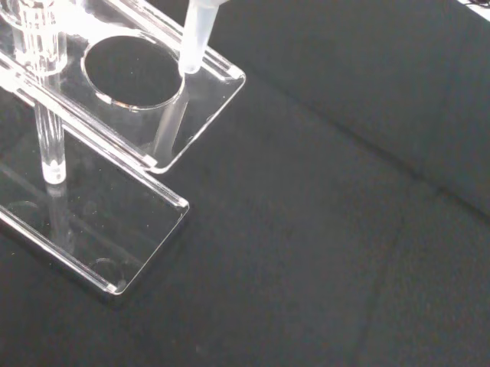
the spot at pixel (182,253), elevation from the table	0 mm
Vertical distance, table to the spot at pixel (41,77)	182 mm
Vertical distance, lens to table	363 mm
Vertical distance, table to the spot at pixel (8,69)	180 mm
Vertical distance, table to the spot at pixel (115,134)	183 mm
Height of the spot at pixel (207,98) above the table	183 mm
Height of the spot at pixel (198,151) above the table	0 mm
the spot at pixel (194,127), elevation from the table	183 mm
